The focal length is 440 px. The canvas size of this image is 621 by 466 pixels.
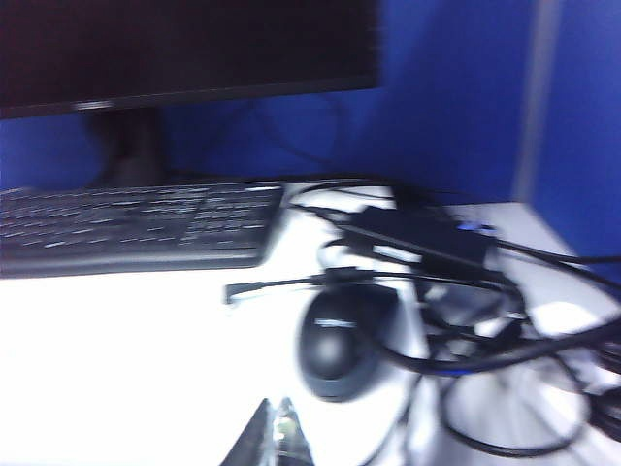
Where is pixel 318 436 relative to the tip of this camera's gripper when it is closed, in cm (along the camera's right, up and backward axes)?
(1.0, -6.8, -13.2)

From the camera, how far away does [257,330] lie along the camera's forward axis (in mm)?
315

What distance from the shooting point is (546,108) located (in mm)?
530

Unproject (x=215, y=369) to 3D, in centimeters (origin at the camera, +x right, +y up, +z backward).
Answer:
(-6.4, -8.7, -28.1)

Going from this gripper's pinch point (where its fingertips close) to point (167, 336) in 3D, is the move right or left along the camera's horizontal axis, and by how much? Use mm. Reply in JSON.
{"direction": "left", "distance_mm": 98}

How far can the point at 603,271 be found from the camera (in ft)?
1.370

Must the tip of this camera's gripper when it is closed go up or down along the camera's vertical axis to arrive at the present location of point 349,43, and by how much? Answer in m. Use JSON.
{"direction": "up", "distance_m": 0.217}

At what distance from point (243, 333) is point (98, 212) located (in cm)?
27.3

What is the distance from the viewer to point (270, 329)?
1.027 ft

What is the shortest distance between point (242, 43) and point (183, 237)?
7.77 inches

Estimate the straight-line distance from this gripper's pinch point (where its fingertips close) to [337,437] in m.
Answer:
0.148

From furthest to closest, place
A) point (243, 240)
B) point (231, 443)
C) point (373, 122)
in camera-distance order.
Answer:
1. point (373, 122)
2. point (243, 240)
3. point (231, 443)

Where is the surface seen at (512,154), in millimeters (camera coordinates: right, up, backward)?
(263, 103, -592)

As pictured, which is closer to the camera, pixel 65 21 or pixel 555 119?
pixel 65 21

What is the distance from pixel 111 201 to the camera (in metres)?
0.506

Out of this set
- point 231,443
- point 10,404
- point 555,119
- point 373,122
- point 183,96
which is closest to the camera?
point 231,443

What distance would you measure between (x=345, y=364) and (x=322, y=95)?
42.3 centimetres

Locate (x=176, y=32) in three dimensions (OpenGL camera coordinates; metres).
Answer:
(-0.137, 0.194, -0.433)

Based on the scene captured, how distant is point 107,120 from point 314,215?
267mm

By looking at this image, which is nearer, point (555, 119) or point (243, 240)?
point (243, 240)

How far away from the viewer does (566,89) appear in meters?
0.478

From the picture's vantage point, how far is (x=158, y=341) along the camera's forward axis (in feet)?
1.029

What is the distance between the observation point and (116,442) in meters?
0.237

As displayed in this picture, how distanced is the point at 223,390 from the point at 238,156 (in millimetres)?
424

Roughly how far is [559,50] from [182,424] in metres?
0.522

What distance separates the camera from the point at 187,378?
277 millimetres

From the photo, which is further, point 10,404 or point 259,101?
point 259,101
